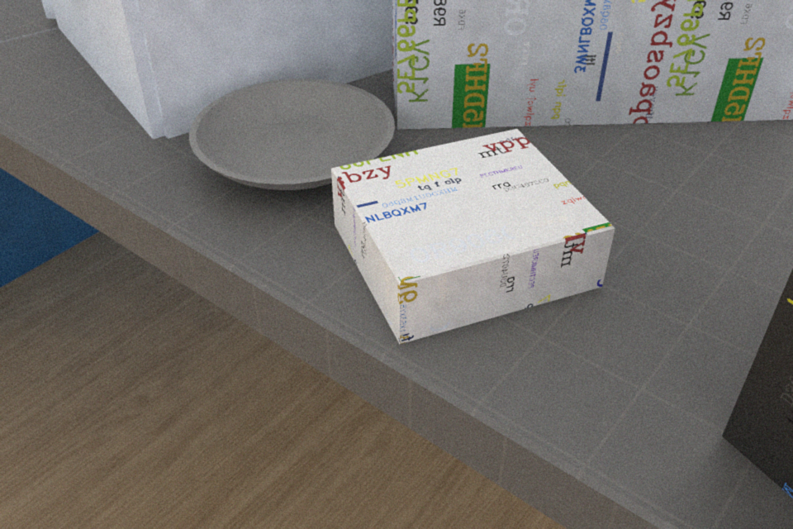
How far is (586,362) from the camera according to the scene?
0.267 m

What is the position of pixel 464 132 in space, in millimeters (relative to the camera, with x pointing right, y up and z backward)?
(33, 63, -380)

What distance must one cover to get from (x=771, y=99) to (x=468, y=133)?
146mm

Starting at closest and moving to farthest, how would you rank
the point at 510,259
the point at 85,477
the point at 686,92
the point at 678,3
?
1. the point at 510,259
2. the point at 678,3
3. the point at 686,92
4. the point at 85,477

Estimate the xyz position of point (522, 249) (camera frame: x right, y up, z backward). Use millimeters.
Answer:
(42, 5, -267)

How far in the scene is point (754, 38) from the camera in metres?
0.359

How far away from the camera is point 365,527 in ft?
2.952

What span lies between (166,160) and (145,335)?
0.826 meters

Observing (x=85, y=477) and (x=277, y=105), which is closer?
(x=277, y=105)

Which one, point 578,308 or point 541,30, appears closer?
point 578,308

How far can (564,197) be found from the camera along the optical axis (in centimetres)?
29.0

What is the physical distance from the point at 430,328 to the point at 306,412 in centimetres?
78.3

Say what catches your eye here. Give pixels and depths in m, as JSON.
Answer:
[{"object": "box", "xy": [467, 232], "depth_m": 0.274}]

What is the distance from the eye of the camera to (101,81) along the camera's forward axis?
1.379ft

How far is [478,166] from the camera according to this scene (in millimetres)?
305

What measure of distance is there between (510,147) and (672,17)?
10.5 centimetres

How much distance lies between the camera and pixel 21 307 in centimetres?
117.7

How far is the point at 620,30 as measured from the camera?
35.4cm
